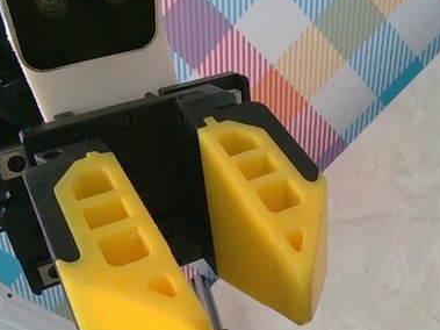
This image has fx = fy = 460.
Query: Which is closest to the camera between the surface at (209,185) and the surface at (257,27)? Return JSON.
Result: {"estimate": "surface at (209,185)"}
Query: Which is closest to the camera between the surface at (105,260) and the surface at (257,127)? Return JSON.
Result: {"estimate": "surface at (105,260)"}
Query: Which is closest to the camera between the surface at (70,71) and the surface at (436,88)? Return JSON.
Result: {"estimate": "surface at (70,71)"}
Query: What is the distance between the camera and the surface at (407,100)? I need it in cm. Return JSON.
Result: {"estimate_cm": 69.7}
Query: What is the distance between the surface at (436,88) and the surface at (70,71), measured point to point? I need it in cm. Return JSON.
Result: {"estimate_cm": 63.2}
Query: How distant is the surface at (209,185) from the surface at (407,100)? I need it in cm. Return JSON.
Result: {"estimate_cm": 62.8}
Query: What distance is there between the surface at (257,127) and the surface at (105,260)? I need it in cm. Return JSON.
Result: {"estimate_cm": 6.4}
